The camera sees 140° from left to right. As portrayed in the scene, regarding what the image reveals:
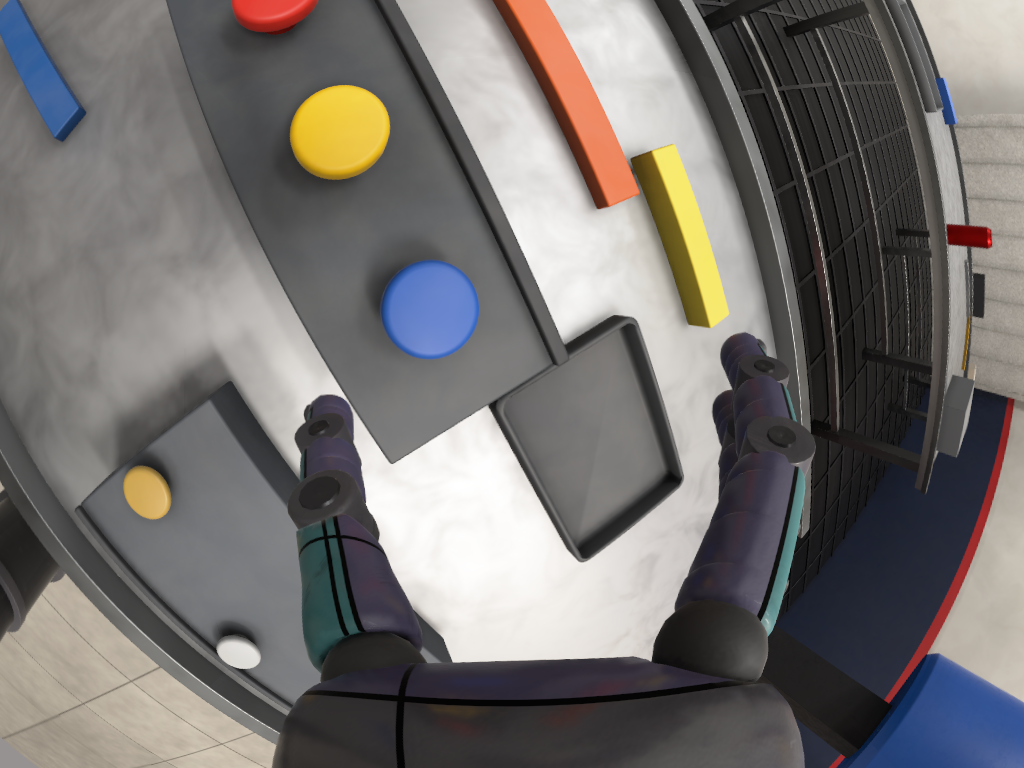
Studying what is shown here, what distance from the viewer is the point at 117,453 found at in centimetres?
19.9

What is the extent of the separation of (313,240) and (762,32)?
236.9 cm

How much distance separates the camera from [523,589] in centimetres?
35.5

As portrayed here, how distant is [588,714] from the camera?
0.025m

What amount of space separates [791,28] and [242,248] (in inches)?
104.55

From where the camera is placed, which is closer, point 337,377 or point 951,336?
point 337,377

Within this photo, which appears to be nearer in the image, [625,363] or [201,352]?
[201,352]

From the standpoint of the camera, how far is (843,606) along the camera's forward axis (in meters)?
2.234

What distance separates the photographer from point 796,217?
1.520m

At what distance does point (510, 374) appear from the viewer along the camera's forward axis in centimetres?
24.9

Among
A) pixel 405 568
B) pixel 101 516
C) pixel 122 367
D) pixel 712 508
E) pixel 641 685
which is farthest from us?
pixel 712 508

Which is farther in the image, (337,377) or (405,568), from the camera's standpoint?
(405,568)

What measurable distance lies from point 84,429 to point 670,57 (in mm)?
587

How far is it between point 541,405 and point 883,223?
3.311 metres

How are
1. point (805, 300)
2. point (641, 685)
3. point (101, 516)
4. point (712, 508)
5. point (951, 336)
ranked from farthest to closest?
1. point (805, 300)
2. point (951, 336)
3. point (712, 508)
4. point (101, 516)
5. point (641, 685)

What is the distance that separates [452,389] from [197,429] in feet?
0.486

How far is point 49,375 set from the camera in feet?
0.541

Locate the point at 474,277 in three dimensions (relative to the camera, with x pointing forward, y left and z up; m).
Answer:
(0.228, 0.021, 0.060)

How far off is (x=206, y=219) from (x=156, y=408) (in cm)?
12.9

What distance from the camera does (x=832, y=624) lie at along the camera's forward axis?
7.133 feet

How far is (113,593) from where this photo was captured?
0.619ft

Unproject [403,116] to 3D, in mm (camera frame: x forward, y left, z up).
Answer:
(191, 59, 146)

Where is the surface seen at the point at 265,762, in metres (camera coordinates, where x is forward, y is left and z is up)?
(1.097, 1.122, -1.723)
